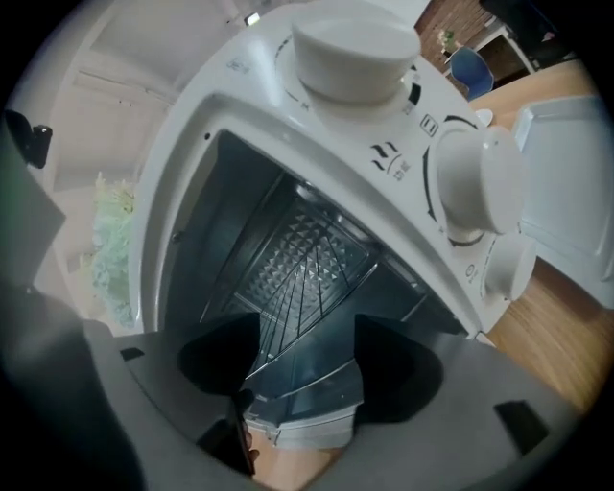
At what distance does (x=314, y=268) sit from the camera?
319mm

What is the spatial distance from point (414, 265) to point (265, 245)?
28.6cm

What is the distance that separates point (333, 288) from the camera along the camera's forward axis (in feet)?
1.070

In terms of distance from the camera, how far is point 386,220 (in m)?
0.046

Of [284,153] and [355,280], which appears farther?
[355,280]

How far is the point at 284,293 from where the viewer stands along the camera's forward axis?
1.113 feet

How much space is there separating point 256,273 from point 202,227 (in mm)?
274

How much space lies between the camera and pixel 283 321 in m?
0.363

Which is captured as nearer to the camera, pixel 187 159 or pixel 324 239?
pixel 187 159

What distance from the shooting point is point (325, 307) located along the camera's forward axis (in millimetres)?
340

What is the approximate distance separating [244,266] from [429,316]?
13.14 inches

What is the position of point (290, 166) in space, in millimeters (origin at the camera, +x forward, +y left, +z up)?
(47, 5, 27)

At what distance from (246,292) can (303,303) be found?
14.9 cm

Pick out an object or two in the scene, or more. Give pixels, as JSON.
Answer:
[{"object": "wire rack", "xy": [297, 268]}, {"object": "silver baking tray", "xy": [567, 182]}]

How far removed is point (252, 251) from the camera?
0.992ft

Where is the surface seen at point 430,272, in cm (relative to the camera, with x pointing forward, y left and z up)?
(5.1, -5.5, -1.3)

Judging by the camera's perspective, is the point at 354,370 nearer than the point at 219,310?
Yes

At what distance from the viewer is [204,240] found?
0.080 m
